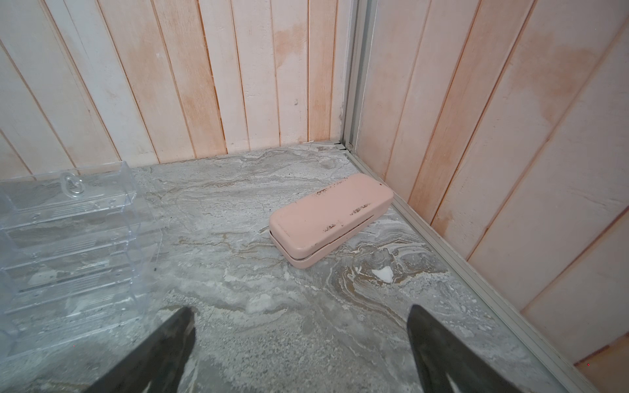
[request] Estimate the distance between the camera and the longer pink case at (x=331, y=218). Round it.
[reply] Approximately 27 centimetres.
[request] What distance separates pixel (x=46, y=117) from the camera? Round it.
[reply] It's 38 centimetres away.
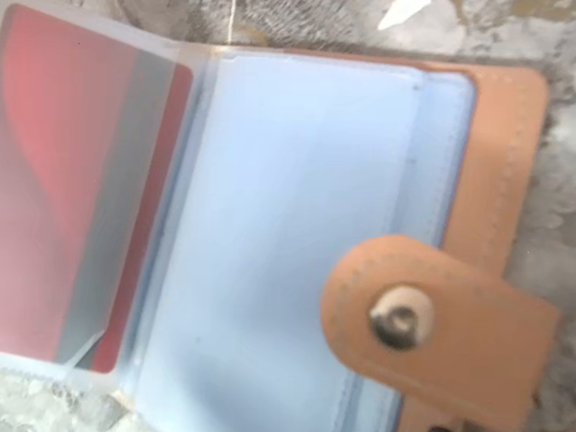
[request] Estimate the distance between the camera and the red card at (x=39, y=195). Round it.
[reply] Approximately 12 centimetres.
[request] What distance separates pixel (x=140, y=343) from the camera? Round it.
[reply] It's 14 centimetres away.
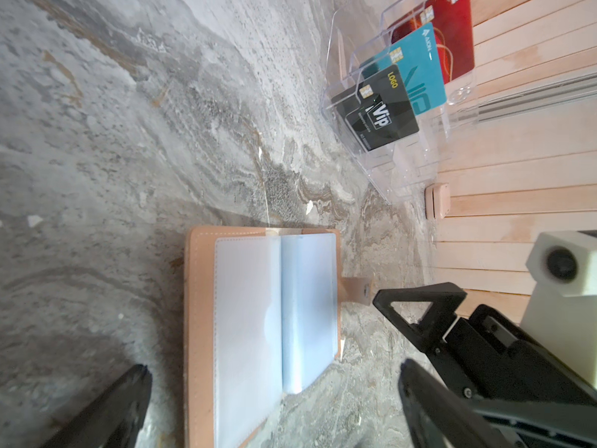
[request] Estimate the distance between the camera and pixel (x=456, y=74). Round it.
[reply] Approximately 25 centimetres.
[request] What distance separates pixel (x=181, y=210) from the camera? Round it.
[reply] It's 11 centimetres away.
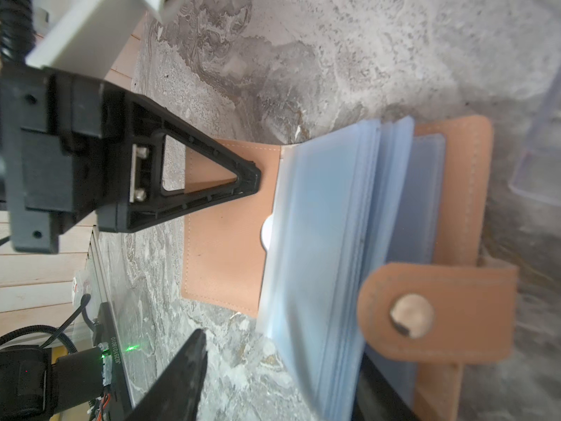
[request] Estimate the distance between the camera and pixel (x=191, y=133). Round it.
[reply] Approximately 12 centimetres.
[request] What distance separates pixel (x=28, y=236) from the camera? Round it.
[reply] It's 9 centimetres away.
